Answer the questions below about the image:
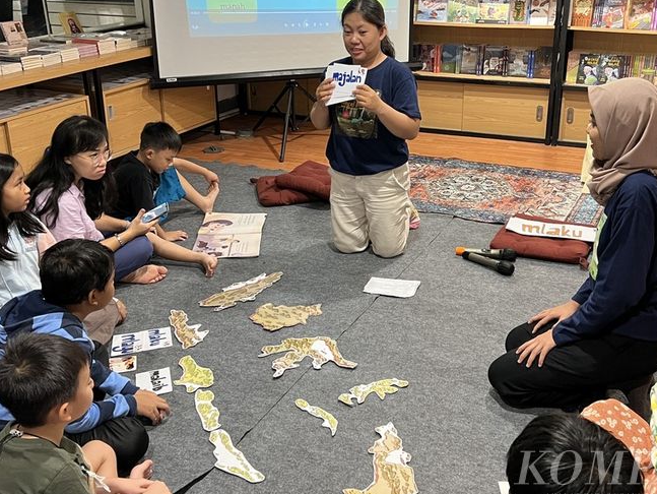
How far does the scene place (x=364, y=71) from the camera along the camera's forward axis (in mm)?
3106

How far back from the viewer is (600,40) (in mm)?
5111

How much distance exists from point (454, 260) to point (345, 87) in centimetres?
95

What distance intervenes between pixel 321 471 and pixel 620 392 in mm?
1039

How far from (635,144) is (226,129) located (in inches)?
163

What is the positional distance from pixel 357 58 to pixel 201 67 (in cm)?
176

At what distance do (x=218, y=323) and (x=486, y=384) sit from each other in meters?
1.07

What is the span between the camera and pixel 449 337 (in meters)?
2.72

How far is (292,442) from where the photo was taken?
2.19m

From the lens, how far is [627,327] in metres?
2.12

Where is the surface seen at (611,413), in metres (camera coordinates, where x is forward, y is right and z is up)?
(1.86, 0.74, -0.43)

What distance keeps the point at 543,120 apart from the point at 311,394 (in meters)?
3.55

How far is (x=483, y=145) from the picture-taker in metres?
5.21

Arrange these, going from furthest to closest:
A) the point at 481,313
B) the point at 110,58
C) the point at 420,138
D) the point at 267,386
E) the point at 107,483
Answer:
the point at 420,138
the point at 110,58
the point at 481,313
the point at 267,386
the point at 107,483

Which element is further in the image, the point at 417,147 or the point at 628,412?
the point at 417,147

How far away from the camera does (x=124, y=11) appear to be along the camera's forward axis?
5003 mm

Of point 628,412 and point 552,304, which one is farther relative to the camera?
point 552,304

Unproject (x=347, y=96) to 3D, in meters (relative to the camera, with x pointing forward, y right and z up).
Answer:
(3.10, 0.08, 0.66)

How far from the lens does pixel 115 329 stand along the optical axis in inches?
113

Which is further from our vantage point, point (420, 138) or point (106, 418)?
point (420, 138)

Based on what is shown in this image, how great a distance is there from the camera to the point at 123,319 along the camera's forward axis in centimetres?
291

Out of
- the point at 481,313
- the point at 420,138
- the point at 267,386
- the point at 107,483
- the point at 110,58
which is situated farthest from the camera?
the point at 420,138

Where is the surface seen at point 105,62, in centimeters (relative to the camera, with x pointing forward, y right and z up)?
(439, -137, 113)
